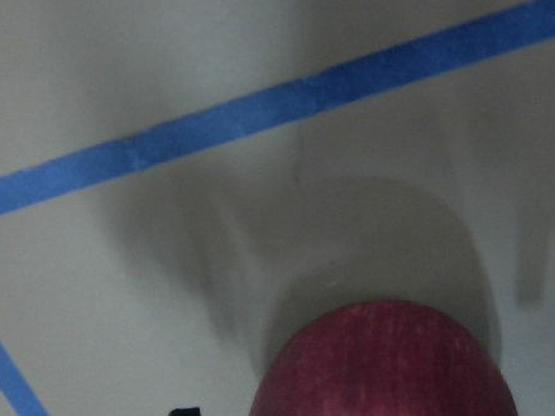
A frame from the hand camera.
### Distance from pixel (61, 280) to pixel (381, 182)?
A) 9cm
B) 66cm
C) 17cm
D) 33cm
A

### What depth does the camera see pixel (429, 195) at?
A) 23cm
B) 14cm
B

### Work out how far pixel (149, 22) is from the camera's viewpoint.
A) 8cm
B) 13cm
B

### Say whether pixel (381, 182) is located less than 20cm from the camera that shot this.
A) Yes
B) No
A

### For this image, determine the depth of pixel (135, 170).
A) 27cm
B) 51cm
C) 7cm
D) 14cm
D

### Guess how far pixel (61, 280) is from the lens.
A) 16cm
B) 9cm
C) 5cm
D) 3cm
A

